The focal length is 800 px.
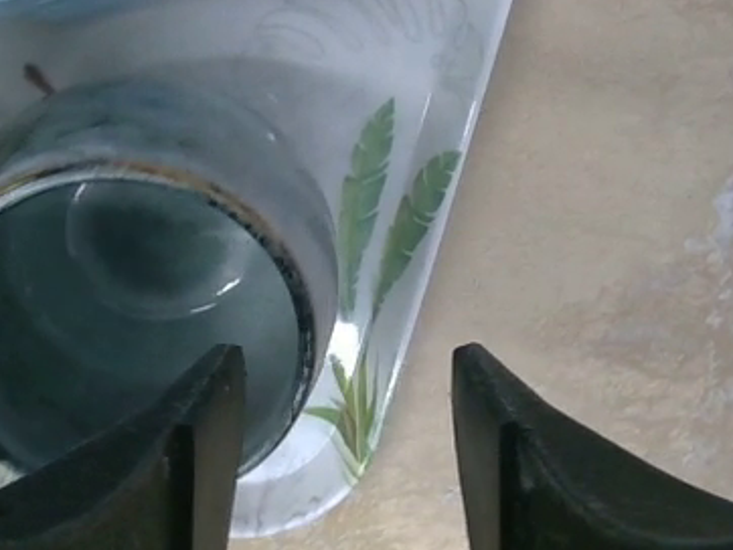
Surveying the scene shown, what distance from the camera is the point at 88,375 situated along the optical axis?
0.711ft

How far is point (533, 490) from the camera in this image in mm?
84

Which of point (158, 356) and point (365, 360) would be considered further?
point (365, 360)

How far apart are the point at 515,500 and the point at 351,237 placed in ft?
0.54

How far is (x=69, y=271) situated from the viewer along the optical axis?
233 mm

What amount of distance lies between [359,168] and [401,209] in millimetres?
19

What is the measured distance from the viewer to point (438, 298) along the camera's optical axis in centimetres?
26.8

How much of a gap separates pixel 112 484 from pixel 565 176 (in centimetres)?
20.4

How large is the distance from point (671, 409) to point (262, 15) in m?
0.20

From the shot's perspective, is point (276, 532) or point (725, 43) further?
point (276, 532)

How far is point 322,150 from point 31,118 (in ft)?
0.30

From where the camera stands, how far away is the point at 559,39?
241 mm

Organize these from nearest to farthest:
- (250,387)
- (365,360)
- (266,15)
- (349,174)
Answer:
1. (250,387)
2. (266,15)
3. (349,174)
4. (365,360)

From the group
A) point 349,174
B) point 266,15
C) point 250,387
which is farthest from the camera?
point 349,174

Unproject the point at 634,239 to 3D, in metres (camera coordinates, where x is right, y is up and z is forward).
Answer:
(0.090, 0.012, 0.268)

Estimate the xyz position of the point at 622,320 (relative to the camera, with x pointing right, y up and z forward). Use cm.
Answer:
(8.9, -1.6, 27.9)

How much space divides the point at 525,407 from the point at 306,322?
66 millimetres

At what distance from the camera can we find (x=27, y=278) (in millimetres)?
213

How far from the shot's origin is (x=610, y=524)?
6.6 centimetres

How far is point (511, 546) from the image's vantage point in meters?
0.10

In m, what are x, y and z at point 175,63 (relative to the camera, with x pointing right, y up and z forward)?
(-0.055, 0.060, 0.226)

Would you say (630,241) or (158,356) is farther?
(630,241)

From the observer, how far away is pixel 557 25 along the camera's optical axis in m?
0.24
